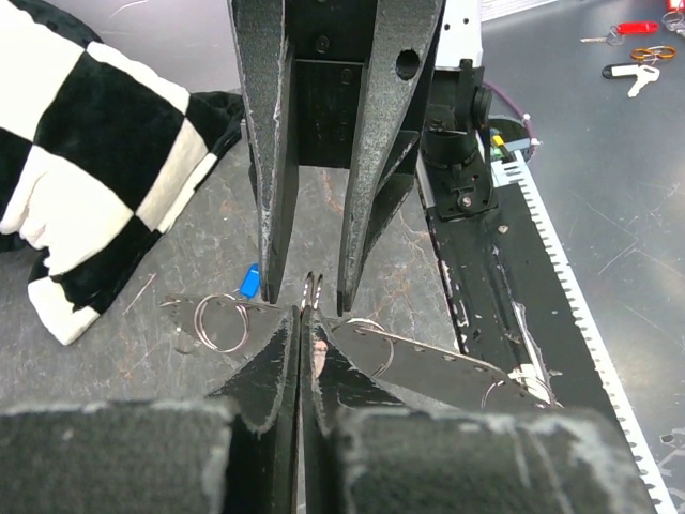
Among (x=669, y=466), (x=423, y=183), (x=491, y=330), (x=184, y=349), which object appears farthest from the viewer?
(x=423, y=183)

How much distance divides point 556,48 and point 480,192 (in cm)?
28.0

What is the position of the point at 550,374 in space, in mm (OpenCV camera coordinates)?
(198, 112, 457)

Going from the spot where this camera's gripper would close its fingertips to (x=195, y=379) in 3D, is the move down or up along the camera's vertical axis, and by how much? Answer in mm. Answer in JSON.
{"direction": "down", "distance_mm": 124}

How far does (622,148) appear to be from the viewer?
1.876ft

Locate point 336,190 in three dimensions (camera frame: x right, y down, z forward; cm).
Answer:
(-0.9, -9.1, 63.0)

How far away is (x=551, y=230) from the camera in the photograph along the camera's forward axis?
1.752 ft

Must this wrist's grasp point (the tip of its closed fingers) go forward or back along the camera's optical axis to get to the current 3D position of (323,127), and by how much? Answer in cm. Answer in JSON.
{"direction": "forward", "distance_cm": 4.6}

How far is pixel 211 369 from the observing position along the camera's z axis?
530 millimetres

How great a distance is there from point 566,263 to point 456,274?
0.373 feet

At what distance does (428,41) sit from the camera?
146 mm

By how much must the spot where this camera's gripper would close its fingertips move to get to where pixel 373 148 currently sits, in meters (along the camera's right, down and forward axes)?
(0.023, -0.054, 0.003)

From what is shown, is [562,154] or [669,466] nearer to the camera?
[669,466]

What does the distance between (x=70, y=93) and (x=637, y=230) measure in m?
0.664

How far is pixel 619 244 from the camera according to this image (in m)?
0.511

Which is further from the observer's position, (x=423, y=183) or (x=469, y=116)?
(x=423, y=183)

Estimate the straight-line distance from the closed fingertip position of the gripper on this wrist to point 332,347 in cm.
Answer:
4.0

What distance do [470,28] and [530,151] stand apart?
197 millimetres

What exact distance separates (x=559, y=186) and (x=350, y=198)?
0.484m

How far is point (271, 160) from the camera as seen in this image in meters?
0.153

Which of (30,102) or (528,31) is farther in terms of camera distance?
(528,31)

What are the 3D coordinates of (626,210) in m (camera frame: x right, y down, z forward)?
(0.310, -0.051, 0.529)

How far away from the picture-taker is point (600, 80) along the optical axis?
0.631 m

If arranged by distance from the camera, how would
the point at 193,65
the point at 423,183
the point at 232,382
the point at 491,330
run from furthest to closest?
the point at 193,65
the point at 423,183
the point at 491,330
the point at 232,382

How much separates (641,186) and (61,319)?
28.33 inches

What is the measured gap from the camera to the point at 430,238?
56.5 cm

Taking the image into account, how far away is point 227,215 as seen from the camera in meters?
0.645
